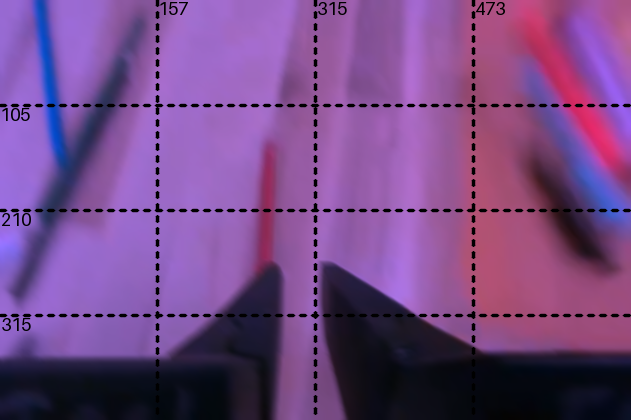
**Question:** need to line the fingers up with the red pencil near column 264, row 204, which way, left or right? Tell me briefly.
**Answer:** Left for the red pencil near column 264, row 204.

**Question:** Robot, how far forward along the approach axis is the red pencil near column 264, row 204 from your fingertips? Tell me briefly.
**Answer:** Approx. 118 millimetres.

